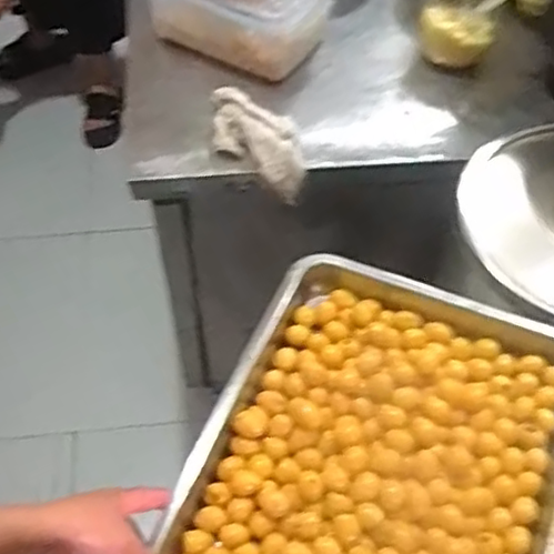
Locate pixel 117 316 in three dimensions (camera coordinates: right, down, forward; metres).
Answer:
(-0.482, 0.123, 2.127)

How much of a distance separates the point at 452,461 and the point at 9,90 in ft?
6.542

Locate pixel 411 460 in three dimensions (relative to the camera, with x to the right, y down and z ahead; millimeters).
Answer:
(131, 180, 682)

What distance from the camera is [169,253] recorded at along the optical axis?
1.283 meters

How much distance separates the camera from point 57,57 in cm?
229.1

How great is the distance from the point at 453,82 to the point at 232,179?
421 mm

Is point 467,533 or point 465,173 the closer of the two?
point 467,533

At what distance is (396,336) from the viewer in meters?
0.775

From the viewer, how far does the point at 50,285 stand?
2077 millimetres

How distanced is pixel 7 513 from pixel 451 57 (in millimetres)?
920

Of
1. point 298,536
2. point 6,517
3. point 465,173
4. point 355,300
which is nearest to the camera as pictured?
point 6,517

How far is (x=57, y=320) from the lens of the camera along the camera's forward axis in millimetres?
2106

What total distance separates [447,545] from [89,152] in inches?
71.42

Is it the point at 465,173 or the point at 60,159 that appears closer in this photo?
the point at 465,173

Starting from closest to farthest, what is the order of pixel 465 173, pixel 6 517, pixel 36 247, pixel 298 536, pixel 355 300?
pixel 6 517, pixel 298 536, pixel 355 300, pixel 465 173, pixel 36 247

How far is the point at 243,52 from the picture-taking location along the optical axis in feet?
3.464

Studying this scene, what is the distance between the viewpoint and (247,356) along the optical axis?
732mm

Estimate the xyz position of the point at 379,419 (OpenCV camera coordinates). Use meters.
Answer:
(0.103, 0.144, 0.708)

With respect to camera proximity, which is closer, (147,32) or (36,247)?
(147,32)

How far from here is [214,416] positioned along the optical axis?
0.695 metres

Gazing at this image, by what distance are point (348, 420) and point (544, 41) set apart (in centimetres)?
73.0

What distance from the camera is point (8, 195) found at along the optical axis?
2.193 metres

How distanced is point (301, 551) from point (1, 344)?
5.477 feet
